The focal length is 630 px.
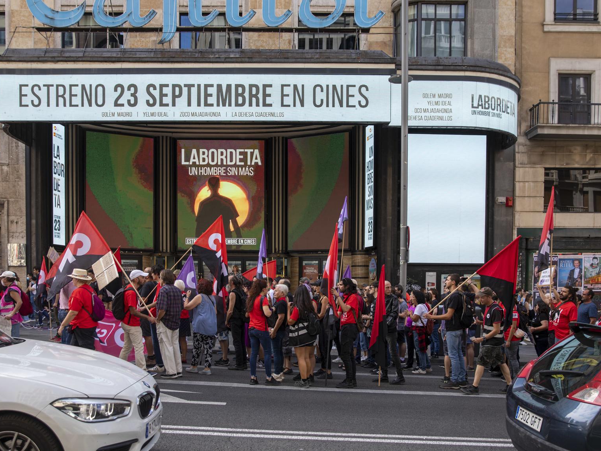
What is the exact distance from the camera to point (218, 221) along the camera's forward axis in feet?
42.9

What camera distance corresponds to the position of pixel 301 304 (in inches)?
380

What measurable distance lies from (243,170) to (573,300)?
1430 cm

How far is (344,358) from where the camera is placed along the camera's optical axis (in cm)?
983

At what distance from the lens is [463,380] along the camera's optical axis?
383 inches

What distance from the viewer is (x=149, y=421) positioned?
5069mm

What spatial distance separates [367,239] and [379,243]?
16.7 inches

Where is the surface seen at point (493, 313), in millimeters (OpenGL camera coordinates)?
(2870, -1310, -9337)

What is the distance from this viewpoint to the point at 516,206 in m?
21.6

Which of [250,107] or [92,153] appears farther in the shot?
[92,153]

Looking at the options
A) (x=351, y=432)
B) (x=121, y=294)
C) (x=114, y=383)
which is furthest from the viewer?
(x=121, y=294)

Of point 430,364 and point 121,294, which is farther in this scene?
point 430,364

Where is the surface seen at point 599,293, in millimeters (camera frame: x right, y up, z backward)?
(10275, -2330, -21521)

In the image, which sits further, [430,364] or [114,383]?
[430,364]

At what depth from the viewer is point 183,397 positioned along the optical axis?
28.5 feet

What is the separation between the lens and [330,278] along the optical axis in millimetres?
11124

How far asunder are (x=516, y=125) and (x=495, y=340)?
13084 mm

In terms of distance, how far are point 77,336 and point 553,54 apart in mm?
18927

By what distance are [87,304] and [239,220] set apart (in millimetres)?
14058

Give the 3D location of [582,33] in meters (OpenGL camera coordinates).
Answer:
(9.74, 6.62, -21.63)

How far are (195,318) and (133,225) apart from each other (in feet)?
42.0

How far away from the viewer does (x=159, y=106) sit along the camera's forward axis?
1851 cm

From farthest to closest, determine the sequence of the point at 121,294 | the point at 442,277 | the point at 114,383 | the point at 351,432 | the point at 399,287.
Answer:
1. the point at 442,277
2. the point at 399,287
3. the point at 121,294
4. the point at 351,432
5. the point at 114,383
